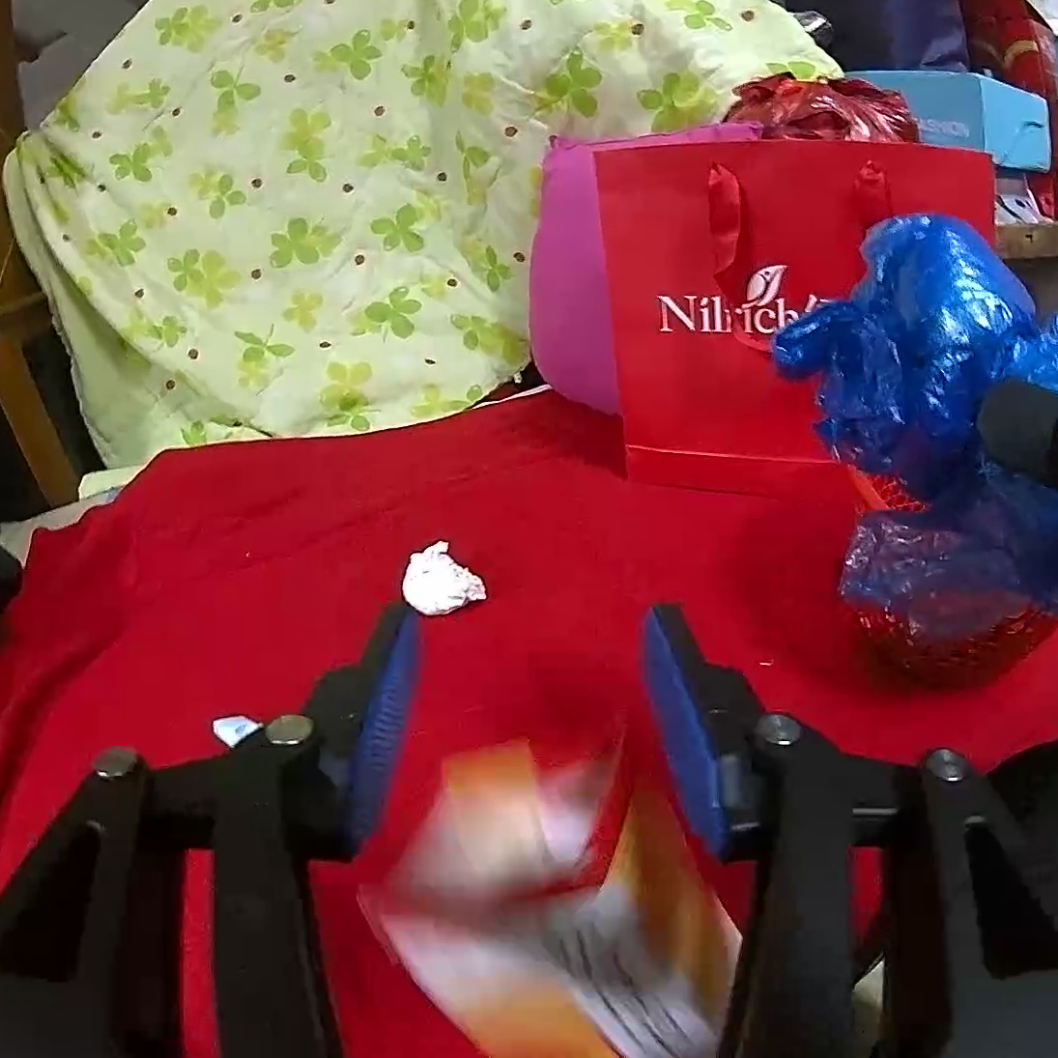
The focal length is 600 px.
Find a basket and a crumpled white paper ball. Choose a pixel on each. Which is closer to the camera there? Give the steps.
Basket: pixel (966, 651), depth ≈ 28.4 cm
Crumpled white paper ball: pixel (443, 578), depth ≈ 49.3 cm
Comparison: 28.4 < 49.3
Answer: basket
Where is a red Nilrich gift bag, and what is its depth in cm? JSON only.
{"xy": [769, 305], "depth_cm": 43.9}
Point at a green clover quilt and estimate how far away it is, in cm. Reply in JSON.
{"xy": [334, 170], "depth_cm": 97.1}
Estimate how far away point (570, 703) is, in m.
0.386
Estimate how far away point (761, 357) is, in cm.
46.2
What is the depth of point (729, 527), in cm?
51.3
